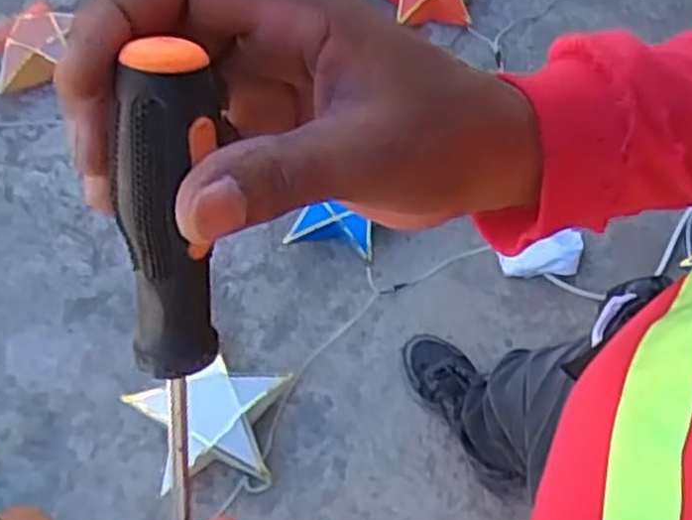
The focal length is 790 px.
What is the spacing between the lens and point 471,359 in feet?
4.74

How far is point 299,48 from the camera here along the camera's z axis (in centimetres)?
23.0

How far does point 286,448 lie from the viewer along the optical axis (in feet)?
4.75

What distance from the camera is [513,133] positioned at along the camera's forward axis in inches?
10.11

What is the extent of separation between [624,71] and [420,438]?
123.2 cm

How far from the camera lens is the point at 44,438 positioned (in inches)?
59.16

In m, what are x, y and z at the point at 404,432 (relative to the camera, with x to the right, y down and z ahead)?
(0.113, 0.304, 1.452)

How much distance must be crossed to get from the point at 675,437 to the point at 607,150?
10.6 centimetres

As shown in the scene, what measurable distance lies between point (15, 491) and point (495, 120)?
139.4cm

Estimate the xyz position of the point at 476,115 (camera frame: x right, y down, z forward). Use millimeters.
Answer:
(42, -46, 246)

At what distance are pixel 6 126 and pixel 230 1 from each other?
5.541 ft

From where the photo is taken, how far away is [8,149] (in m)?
1.74

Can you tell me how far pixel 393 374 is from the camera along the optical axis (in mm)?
1459

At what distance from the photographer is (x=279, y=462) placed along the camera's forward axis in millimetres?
1437

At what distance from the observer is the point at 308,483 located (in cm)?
144.3

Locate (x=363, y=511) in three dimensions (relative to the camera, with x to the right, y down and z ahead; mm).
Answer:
(39, 434, 1439)
